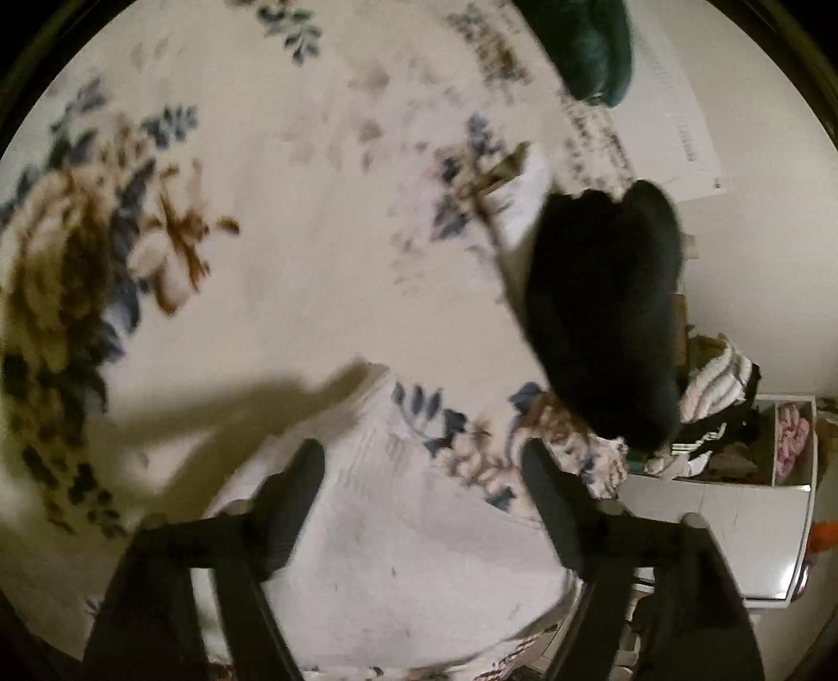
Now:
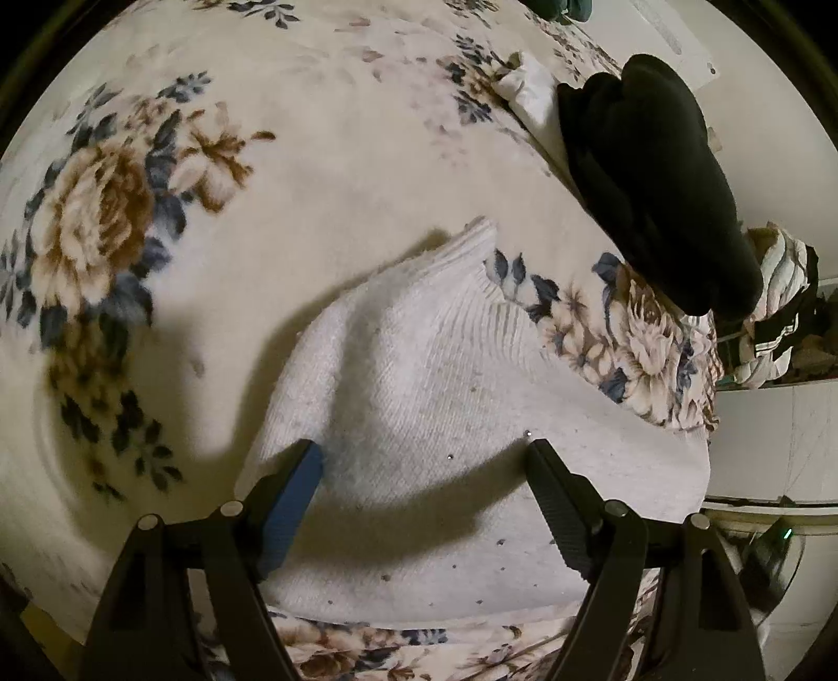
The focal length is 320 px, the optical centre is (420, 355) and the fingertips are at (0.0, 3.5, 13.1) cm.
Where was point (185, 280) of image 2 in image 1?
[135, 378]
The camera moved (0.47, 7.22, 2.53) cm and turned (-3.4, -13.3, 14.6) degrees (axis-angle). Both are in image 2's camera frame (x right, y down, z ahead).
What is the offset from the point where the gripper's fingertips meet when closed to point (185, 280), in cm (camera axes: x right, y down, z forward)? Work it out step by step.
In image 1: (135, 378)
Lens distortion: too large to triangulate
Depth ≈ 11.9 cm
Right of the camera ≈ -11.2 cm
Down from the camera ≈ -3.6 cm
From the fingertips = (right, down, depth) − fingertips = (-11.2, -3.6, 11.9) − (0.0, 3.5, 13.1) = (-11.2, -7.1, -1.2) cm
If I closed now, would that point be between the fingertips? no
